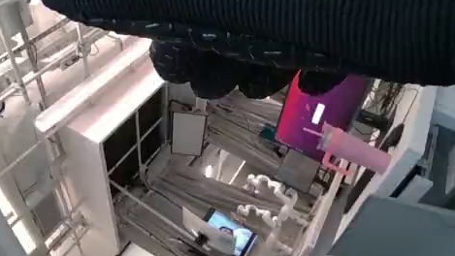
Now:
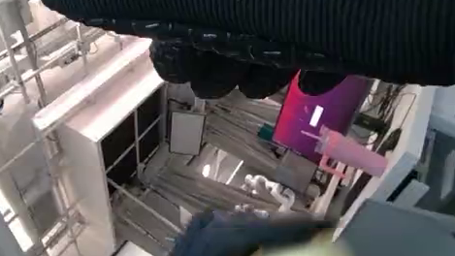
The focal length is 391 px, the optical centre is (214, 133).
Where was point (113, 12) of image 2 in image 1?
on the gripper
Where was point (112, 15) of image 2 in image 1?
on the gripper
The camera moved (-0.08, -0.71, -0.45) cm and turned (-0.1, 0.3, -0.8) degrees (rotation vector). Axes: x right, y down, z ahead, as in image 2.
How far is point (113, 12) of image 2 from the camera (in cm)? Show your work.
Same point in image 1: it moves with the camera, so can't triangulate
Estimated depth ≈ 7.7 cm
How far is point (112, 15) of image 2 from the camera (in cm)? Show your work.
Same point in image 1: it moves with the camera, so can't triangulate
Estimated depth ≈ 7.8 cm
